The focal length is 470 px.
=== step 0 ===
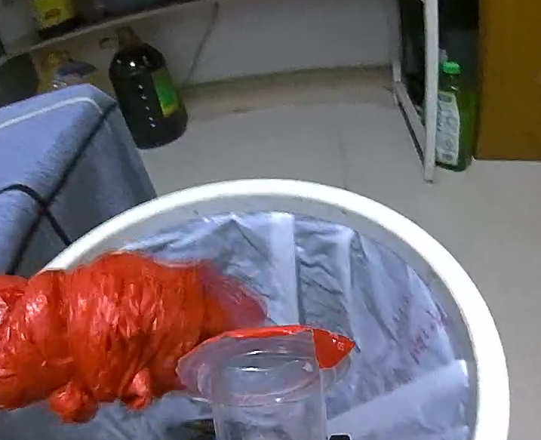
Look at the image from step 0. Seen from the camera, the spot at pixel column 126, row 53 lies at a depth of 1.129m.
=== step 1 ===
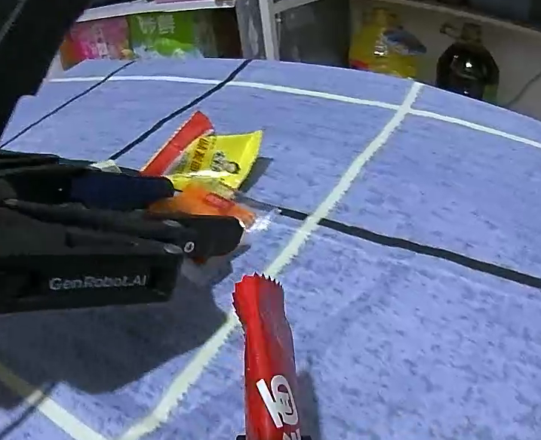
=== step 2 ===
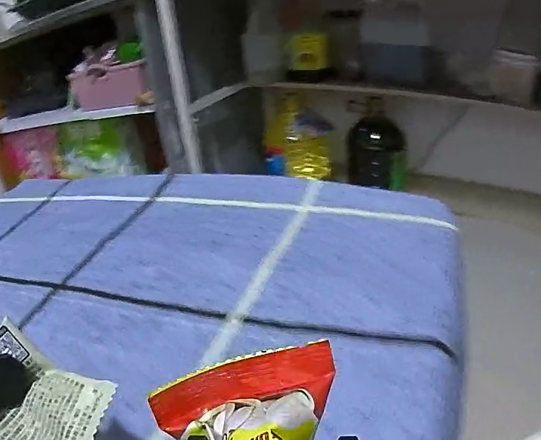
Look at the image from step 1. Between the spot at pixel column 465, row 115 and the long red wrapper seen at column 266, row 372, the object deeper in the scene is the spot at pixel column 465, row 115.
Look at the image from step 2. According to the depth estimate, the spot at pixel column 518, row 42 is 0.992m from the camera.
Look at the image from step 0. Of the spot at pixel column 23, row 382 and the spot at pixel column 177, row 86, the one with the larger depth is the spot at pixel column 177, row 86.
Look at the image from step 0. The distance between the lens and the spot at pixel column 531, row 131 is 0.920m.
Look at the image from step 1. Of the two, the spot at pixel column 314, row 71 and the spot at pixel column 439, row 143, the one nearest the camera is the spot at pixel column 439, row 143.
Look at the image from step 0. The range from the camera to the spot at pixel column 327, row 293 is 0.266m.
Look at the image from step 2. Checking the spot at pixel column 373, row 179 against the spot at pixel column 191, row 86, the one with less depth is the spot at pixel column 191, row 86.
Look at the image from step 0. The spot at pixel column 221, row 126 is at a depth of 1.279m.
